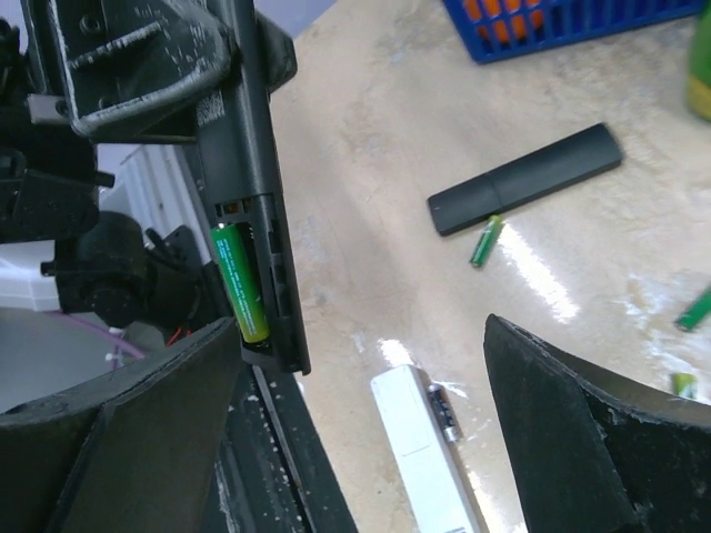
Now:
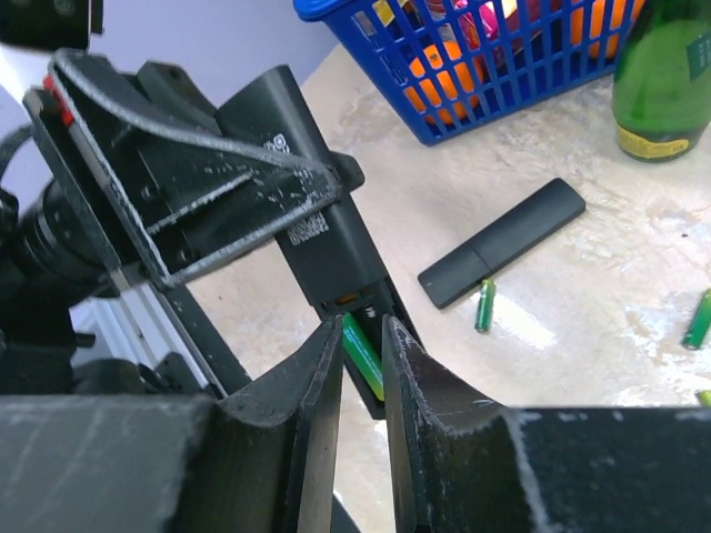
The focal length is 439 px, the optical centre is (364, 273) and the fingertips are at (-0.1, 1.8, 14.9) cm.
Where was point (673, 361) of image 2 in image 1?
[659, 338]
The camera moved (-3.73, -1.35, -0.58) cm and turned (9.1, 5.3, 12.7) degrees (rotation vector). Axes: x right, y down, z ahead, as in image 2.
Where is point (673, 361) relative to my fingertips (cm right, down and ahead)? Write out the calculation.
In image 1: (659, 338)
Lens distortion: small
With the camera's turn undone = (659, 338) rotated by (-9.1, -5.3, -12.7) degrees = (624, 344)
Disparity in x = 624 - 673 = -49 px
Pixels from centre = 624 - 364 = 260 px
Depth = (focal length * move right - pixels from centre * move ahead) / disparity = (439 * (-3.73) - 260 * (-0.58)) / (-49) = (-1637.47 - (-150.8)) / (-49) = -1486.67 / (-49) = 30.3 cm
Right of the camera ~ 21.7 cm
Down from the camera ~ 6.2 cm
Offset = (right, down, depth) - fingertips = (21.7, 6.2, 30.3) - (-0.1, 1.8, 14.9) = (21.8, 4.4, 15.4) cm
Between the fingers? no
